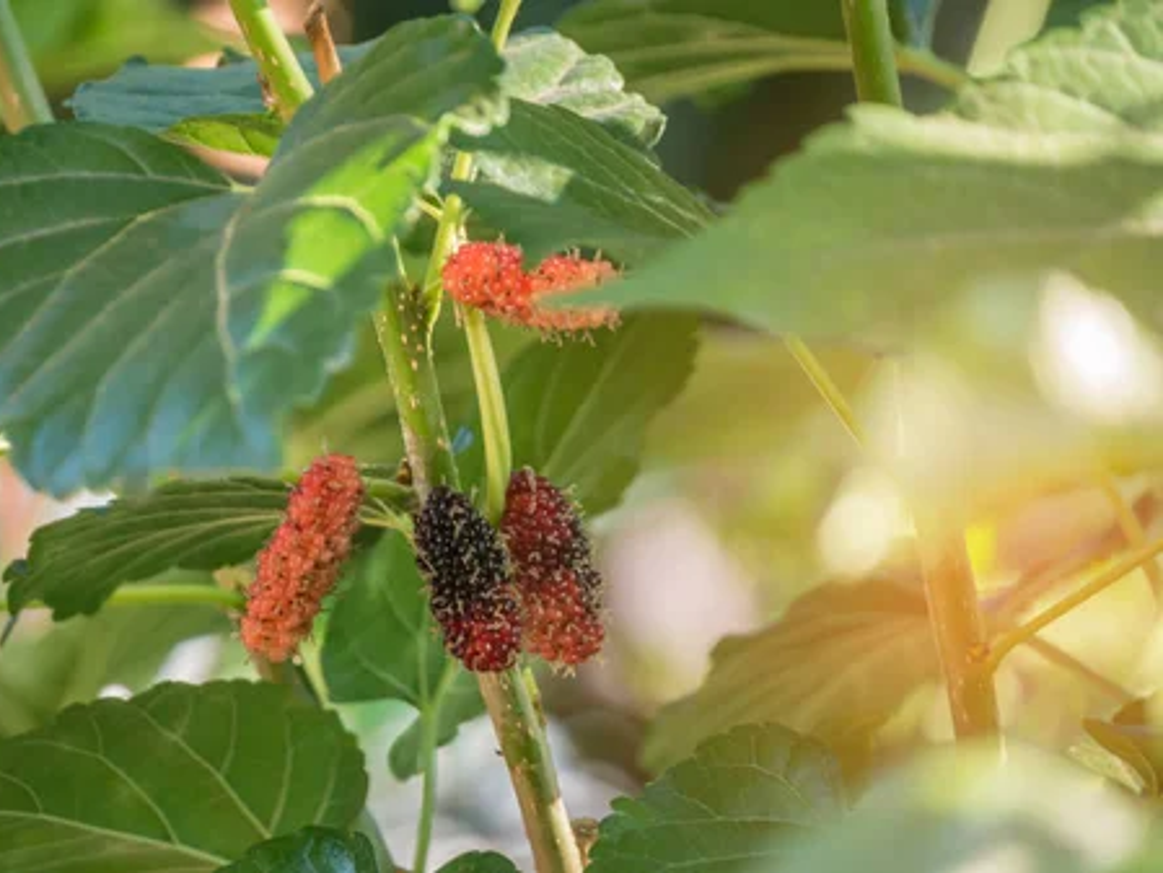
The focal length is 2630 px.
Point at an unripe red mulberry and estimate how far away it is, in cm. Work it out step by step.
Location: (304, 558)
Edge pixels: (262, 656), (348, 457)
Size in pixels = √((348 - 262)² + (656 - 457)²) = 217 px
True size ≈ 2.7 cm
Depth = focal length × true size / size in pixels = 2630 × 2.7 / 217 = 32.7 cm
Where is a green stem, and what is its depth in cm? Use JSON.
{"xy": [123, 599], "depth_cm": 38.7}
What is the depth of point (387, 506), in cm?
32.7
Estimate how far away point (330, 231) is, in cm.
25.5
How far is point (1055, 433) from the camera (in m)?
0.216
